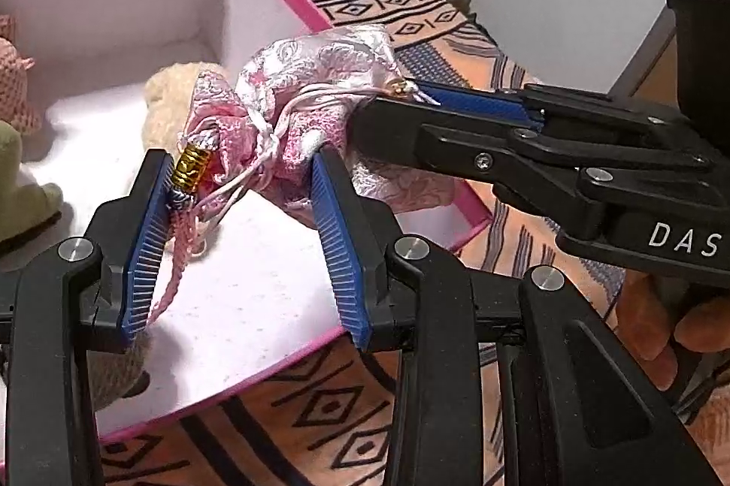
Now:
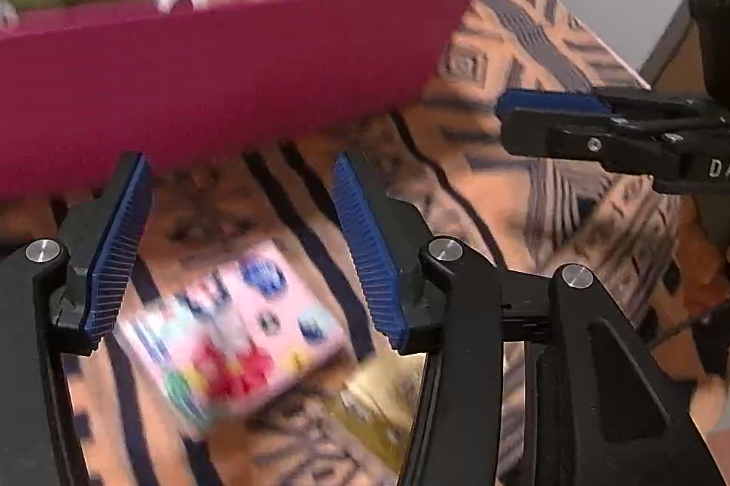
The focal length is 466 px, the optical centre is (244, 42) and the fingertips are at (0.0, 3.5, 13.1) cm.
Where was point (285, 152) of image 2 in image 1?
[225, 408]
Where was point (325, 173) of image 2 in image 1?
[273, 427]
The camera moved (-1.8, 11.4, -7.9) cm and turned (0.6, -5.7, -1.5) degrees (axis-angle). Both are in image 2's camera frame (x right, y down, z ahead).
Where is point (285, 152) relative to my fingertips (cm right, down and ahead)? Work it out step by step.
Match in image 1: (225, 408)
Lens distortion: too large to triangulate
Depth ~ 24.7 cm
Right of the camera ~ 2.2 cm
Down from the camera ~ 6.0 cm
From the fingertips = (right, down, depth) - fingertips = (2.2, 6.0, 24.7) - (0.0, 3.5, 13.1) = (2.2, 2.5, 11.6) cm
Between the fingers? no
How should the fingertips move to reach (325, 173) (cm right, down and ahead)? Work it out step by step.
Match in image 1: (273, 427)
Lens distortion: too large to triangulate
Depth ~ 24.1 cm
Right of the camera ~ 4.4 cm
Down from the camera ~ 7.0 cm
From the fingertips = (right, down, depth) - fingertips = (4.4, 7.0, 24.1) - (0.0, 3.5, 13.1) = (4.4, 3.5, 11.0) cm
Between the fingers? no
